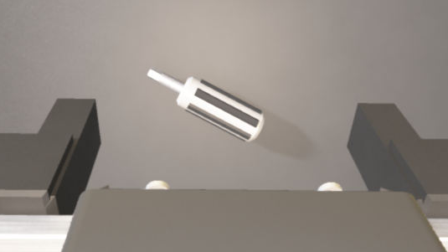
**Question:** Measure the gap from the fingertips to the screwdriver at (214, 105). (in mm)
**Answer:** 187mm

